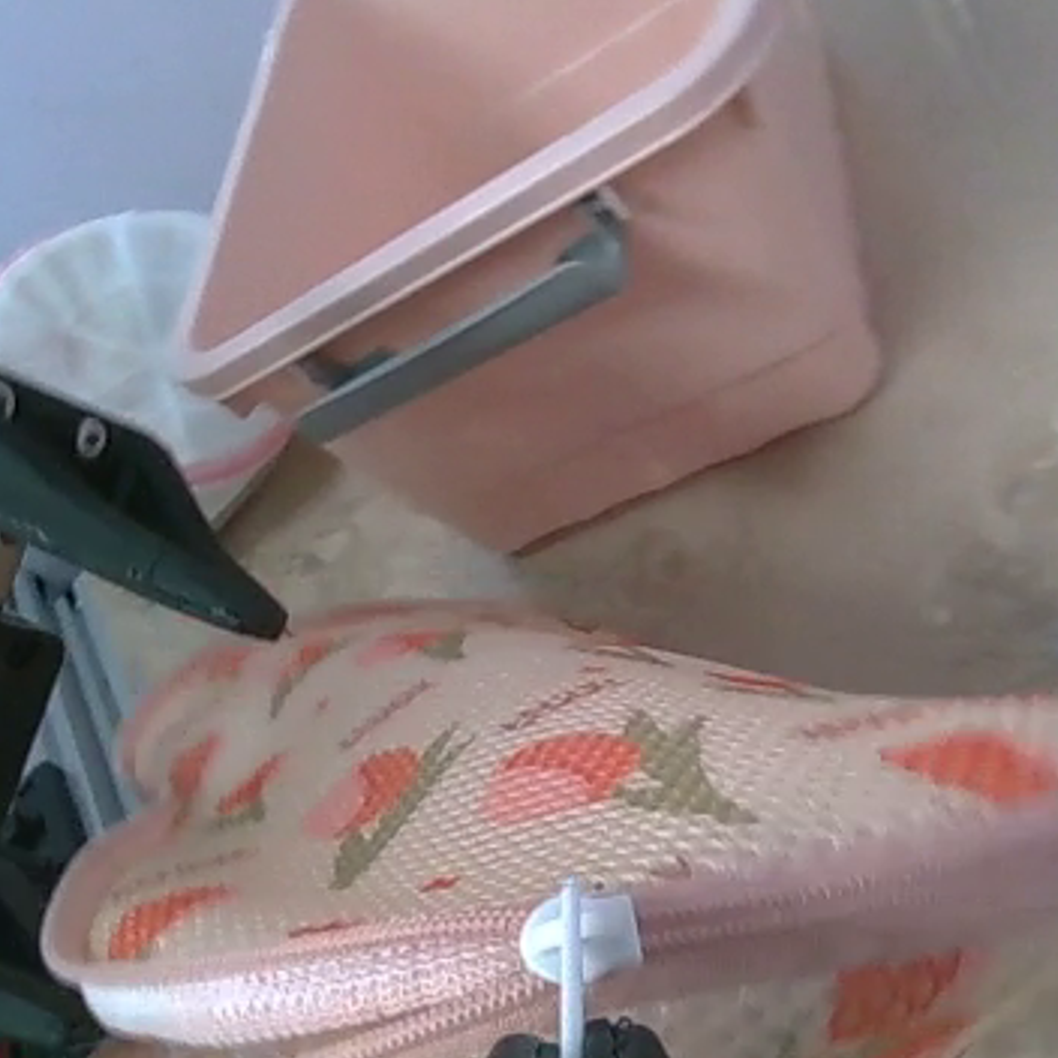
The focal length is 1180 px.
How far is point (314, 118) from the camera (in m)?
0.478
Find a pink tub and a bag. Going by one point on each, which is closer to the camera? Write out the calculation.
Pink tub: pixel (530, 259), depth ~ 32.3 cm
Bag: pixel (852, 873), depth ~ 11.6 cm
Depths: 11.6 < 32.3
Closer: bag
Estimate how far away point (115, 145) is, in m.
0.656
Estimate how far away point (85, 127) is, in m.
0.645
